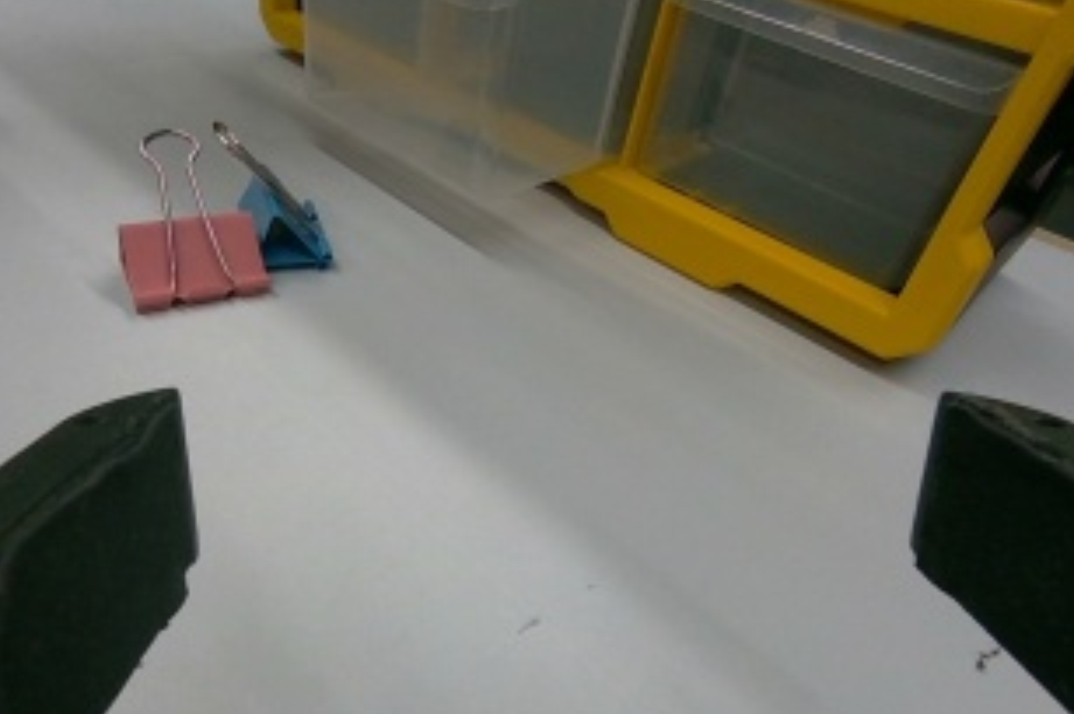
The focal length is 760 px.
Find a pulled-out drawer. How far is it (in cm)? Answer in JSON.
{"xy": [484, 57], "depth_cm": 24.7}
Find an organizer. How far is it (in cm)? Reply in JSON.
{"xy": [872, 285], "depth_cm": 26.8}
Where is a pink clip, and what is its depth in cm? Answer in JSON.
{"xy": [190, 264], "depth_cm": 24.0}
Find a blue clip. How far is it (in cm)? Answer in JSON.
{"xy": [292, 236], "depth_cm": 26.9}
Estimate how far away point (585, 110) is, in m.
0.292
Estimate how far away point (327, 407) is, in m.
0.214
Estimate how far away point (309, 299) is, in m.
0.254
